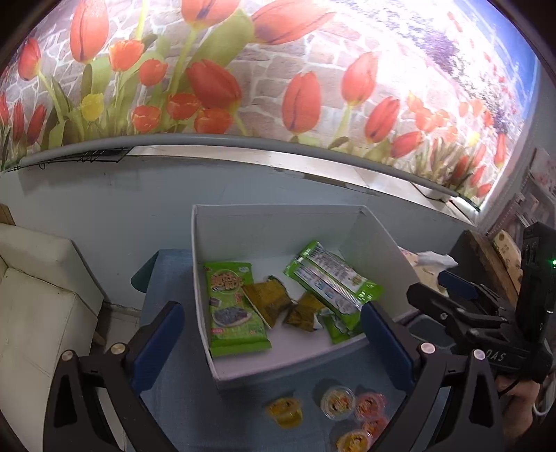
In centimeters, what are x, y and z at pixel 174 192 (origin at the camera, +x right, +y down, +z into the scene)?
(-19.1, -9.1, 37.2)

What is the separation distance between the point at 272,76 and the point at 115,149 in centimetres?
29.7

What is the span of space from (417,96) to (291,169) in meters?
0.282

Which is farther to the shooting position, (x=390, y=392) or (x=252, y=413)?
(x=390, y=392)

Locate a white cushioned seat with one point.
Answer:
(42, 295)

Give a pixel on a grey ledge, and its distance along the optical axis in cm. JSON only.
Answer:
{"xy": [243, 145], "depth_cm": 29.5}

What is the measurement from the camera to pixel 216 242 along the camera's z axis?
12.24 inches

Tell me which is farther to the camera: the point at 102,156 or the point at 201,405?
the point at 102,156

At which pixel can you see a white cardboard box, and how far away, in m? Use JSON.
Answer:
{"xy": [263, 229], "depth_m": 0.319}

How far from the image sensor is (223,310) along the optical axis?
10.76 inches

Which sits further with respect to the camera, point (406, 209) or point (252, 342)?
point (406, 209)

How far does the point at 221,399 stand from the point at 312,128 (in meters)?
0.400

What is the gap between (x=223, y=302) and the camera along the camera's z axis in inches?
11.09

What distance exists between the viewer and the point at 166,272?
316 mm

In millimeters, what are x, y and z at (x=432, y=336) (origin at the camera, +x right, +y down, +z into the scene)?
(297, 180, 291)

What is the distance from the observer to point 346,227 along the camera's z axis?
377 mm

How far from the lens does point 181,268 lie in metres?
0.327

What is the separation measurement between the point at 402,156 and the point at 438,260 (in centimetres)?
21.5

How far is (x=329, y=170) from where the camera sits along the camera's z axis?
404mm

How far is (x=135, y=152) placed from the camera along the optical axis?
0.312m
